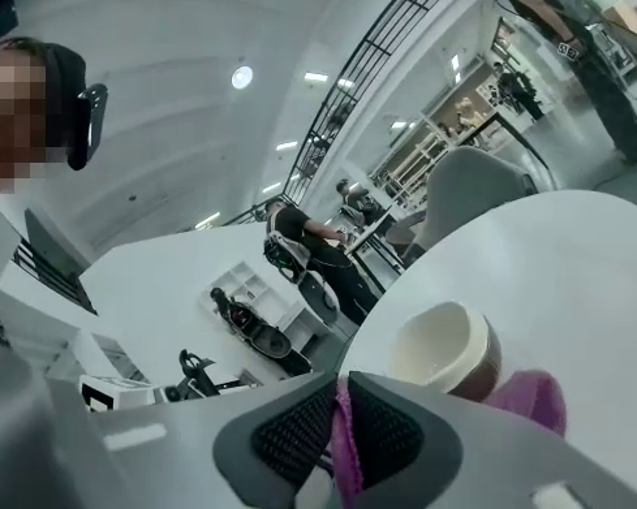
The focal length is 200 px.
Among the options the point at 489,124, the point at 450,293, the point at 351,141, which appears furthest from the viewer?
the point at 351,141

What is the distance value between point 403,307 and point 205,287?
3.10m

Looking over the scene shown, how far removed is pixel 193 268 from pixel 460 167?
11.068ft

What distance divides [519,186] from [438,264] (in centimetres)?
36.1

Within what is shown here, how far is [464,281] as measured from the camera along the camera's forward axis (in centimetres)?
25.0

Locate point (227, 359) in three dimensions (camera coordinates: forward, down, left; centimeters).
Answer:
(242.8, 141.9, 130.8)

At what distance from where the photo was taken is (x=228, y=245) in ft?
10.64

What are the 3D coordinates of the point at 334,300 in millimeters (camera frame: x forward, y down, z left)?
(1384, 326, -109)

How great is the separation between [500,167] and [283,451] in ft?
2.40

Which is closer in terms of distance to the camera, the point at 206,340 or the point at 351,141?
the point at 206,340

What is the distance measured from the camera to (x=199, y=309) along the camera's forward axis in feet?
8.61

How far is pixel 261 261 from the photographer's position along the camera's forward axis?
10.732ft

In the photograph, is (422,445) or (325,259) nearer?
(422,445)

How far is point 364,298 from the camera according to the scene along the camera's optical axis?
1.49m

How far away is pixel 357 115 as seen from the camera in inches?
139.18

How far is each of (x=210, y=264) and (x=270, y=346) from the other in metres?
1.78

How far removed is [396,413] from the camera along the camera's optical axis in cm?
5.8

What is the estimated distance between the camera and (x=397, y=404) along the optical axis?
2.39 inches

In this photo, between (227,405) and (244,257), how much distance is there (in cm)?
336.6

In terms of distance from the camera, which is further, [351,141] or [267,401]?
[351,141]

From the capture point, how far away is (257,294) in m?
2.97

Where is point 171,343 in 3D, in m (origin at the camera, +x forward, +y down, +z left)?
(2.283, 1.142, 2.073)

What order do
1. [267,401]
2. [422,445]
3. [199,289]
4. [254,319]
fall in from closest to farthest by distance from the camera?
[422,445]
[267,401]
[254,319]
[199,289]
